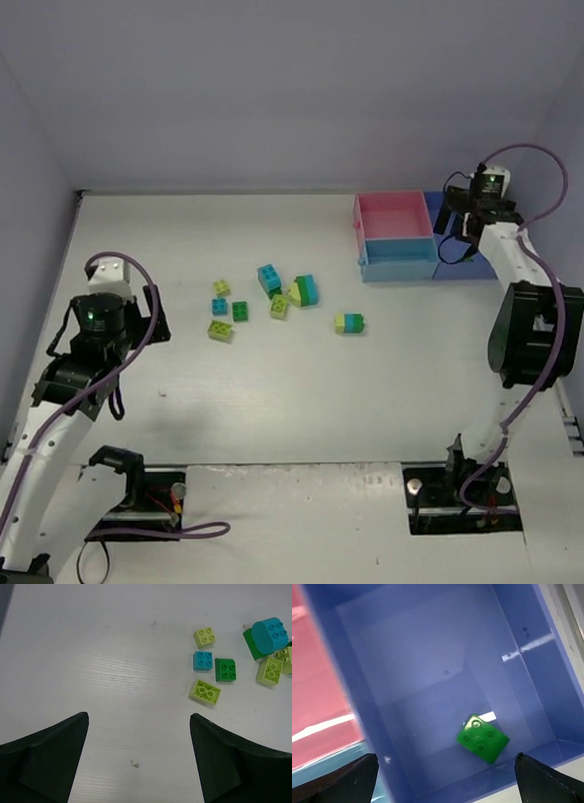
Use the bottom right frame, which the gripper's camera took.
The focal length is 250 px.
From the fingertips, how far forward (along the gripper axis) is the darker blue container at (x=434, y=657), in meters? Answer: 0.138 m.
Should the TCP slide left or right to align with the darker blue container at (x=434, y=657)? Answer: Left.
